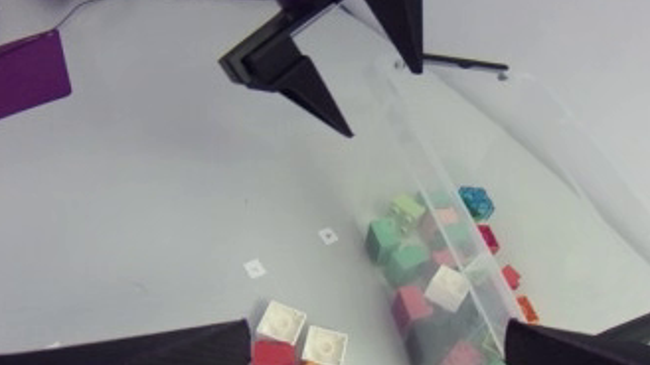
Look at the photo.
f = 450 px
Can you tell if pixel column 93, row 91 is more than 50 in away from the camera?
nope

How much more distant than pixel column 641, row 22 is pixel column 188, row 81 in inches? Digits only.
6.3

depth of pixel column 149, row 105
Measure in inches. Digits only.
21.9

